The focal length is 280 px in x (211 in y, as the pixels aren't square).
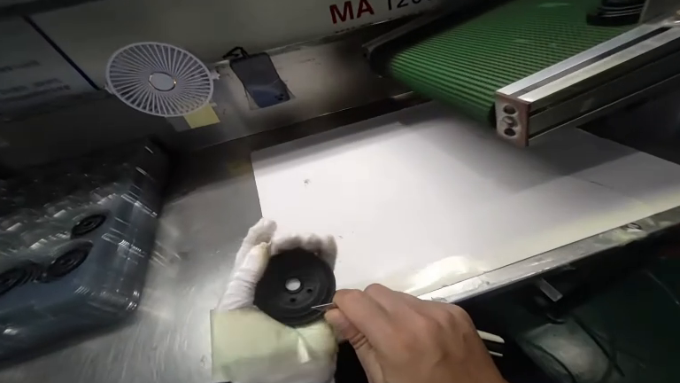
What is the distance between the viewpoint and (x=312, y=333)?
21.5cm

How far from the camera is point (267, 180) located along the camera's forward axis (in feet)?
1.71

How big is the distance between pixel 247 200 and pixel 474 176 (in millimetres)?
375

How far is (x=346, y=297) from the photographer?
215mm

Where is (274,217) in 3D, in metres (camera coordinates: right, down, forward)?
(-0.104, 0.051, 0.444)

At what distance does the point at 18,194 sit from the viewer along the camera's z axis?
1.714 feet

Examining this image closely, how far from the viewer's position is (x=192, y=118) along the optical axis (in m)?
0.58

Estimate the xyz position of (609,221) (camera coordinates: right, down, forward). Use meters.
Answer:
(0.312, 0.042, 0.357)

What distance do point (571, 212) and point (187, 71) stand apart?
599mm

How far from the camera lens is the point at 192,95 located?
0.42 m

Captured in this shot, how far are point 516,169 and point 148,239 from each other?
596 millimetres

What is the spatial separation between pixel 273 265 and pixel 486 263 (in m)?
0.24

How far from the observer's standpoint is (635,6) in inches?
10.12

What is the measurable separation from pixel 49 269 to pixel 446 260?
49.1 cm

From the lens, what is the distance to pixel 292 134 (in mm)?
1038

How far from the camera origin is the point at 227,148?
0.86m

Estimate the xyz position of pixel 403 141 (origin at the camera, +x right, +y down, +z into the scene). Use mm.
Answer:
(125, -133, 543)
